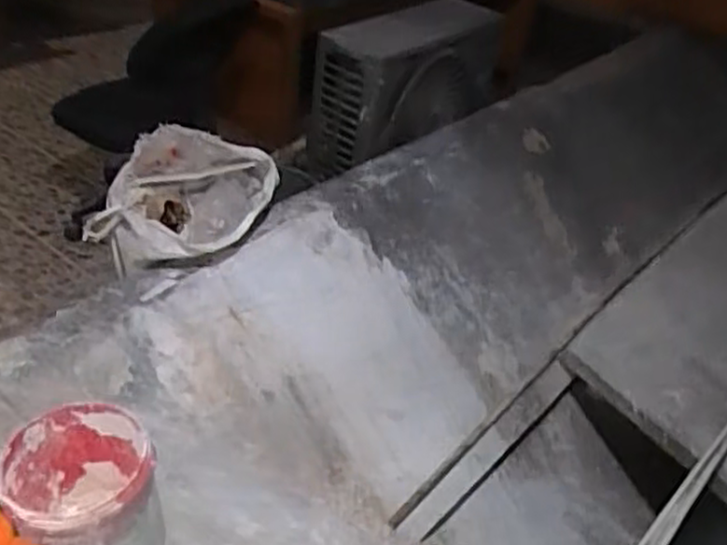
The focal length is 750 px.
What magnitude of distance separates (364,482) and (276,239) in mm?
552

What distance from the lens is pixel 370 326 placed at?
1710mm

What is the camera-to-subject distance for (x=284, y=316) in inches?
61.97

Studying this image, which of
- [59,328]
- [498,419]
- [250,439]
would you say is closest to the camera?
[59,328]

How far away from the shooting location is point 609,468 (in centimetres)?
220.1

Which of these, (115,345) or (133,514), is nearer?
(133,514)

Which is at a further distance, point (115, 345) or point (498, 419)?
point (498, 419)

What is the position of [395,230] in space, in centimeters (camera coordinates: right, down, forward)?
(8.0, -10.5, 189.1)

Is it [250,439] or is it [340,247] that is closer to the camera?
[250,439]

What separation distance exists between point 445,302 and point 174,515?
3.081 ft

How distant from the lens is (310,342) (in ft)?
5.220

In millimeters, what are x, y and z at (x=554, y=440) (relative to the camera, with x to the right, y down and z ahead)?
(528, 465, 2063)

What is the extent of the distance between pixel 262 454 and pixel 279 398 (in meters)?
0.126

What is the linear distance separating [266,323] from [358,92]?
0.744 metres

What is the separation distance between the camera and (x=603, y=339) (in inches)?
83.33

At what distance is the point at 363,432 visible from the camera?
1600mm

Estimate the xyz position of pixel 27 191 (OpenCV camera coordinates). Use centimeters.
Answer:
(-109.5, -26.3, 243.2)

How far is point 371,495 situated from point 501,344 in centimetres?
57.3

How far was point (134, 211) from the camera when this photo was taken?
4.735 feet

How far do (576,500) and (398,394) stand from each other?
752mm

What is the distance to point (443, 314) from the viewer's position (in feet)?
6.132

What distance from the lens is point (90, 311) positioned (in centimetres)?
134.5

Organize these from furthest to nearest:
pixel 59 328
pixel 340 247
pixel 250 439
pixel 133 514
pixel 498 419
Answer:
pixel 498 419 → pixel 340 247 → pixel 250 439 → pixel 59 328 → pixel 133 514
